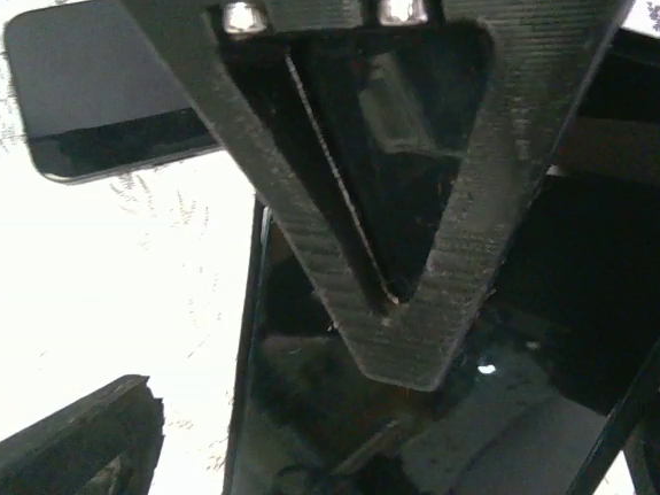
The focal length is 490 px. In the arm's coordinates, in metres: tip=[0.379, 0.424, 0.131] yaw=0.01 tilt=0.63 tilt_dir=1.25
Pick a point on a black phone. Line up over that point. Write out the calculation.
Black phone: at (111, 122)
Where the gripper would land: (337, 345)
Gap right in the image: about -0.092 m
Gap up in the image: about 0.088 m
Image right, in the arm's axes = (cos(yaw), sin(yaw)) = (cos(0.01), sin(0.01)) = (1.000, 0.010)
Image up, in the arm's axes = (-sin(yaw), cos(yaw)) = (-0.010, 1.000)
Move = gap right * image right + gap up * image up = -0.092 * (1.000, 0.010) + 0.088 * (-0.010, 1.000) = (-0.093, 0.087) m
New position = tip + move = (0.379, 0.424) + (-0.093, 0.087) = (0.286, 0.511) m
Distance to move = sqrt((-0.093)^2 + 0.087^2) = 0.127 m
Already lined up (within 0.02 m)? 0.127 >= 0.02, so no
